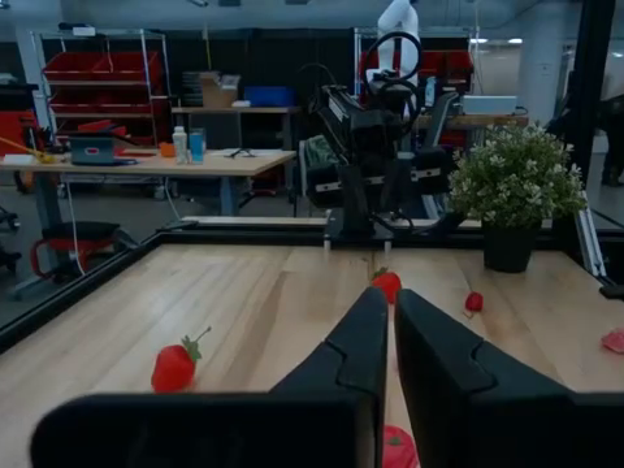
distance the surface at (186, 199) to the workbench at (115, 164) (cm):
137.9
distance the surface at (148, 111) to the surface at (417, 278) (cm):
371.0
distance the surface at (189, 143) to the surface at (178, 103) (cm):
180.1
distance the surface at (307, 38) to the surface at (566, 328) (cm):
394.0
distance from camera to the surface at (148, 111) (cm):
378.3
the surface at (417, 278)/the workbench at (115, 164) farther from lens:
workbench at (115, 164)
